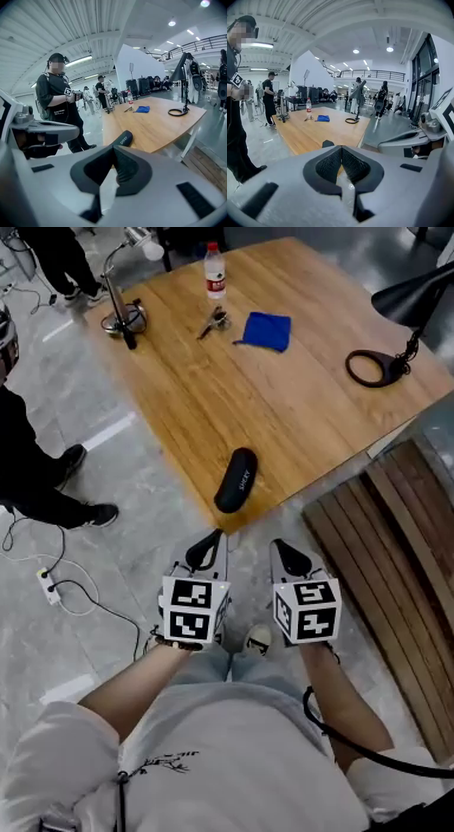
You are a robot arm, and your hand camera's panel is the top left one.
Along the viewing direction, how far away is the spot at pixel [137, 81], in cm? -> 377.6
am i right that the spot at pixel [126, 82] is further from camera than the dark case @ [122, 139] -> yes
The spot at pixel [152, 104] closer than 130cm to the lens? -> yes
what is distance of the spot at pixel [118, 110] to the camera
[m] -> 0.919
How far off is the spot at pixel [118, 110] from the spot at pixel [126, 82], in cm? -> 313.1
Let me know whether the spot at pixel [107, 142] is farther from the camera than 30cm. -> yes
